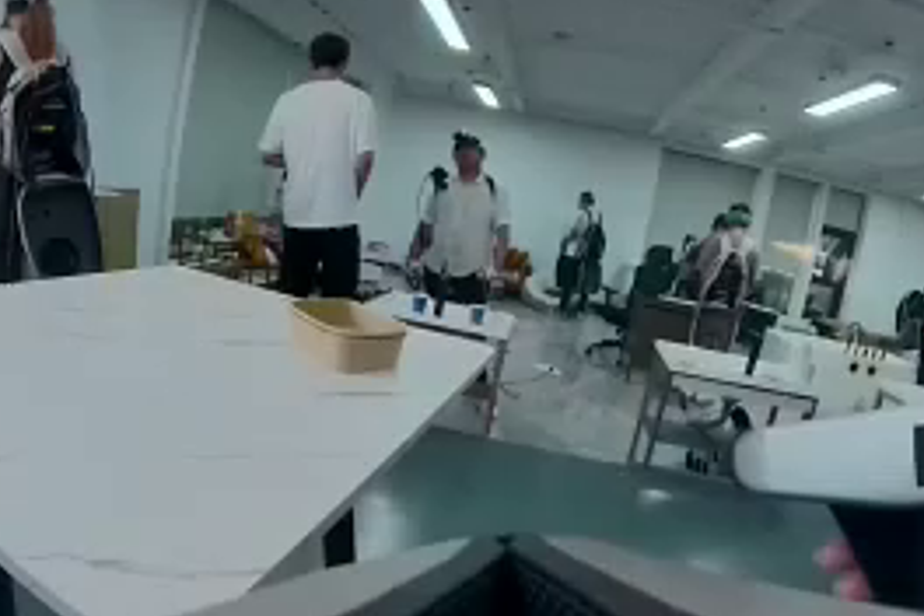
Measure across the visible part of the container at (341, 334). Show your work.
Physical span ~ 14.3 cm
Edge pixels: (295, 336), (404, 336)
Apparent span = 404 - 295 = 109 px
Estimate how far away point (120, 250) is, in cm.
304.0
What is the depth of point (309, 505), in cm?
36.3
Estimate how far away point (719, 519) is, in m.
1.863
